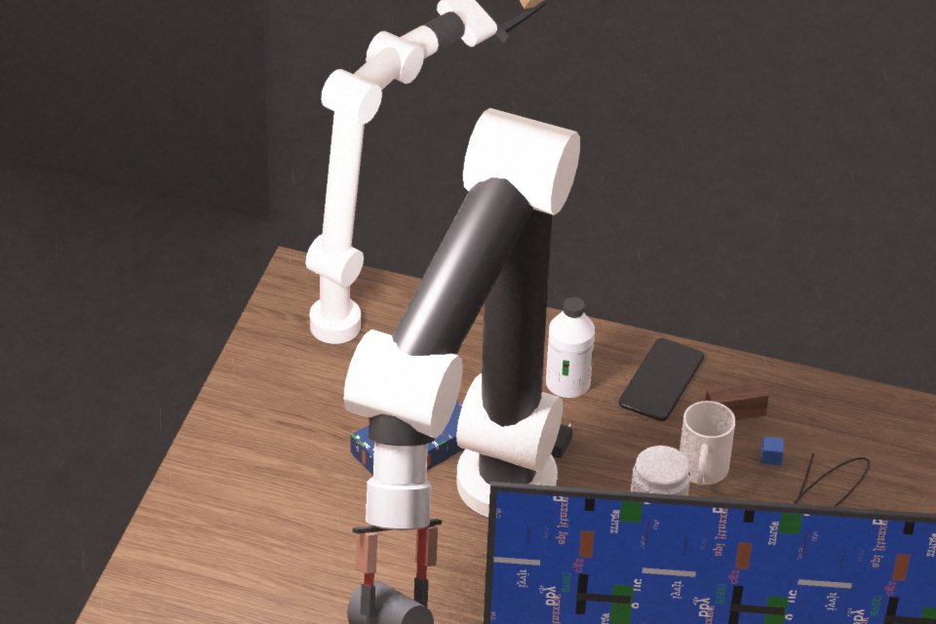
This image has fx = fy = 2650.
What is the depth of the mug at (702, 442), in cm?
366.9
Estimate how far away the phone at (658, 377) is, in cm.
416.4
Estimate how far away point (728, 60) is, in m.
5.671
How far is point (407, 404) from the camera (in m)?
3.270
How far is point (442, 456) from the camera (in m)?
3.781
